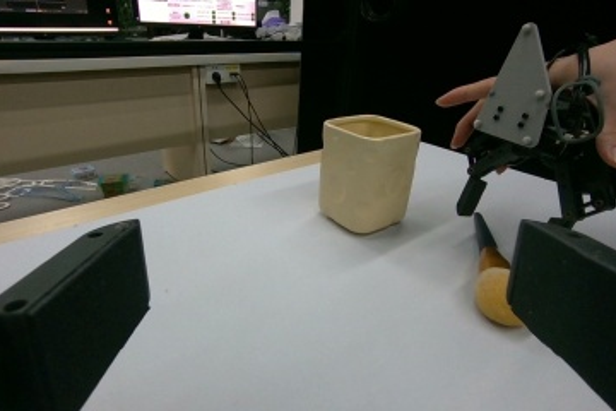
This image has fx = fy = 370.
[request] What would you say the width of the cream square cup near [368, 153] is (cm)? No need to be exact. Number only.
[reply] 10
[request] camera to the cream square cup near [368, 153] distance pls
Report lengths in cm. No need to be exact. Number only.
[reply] 37
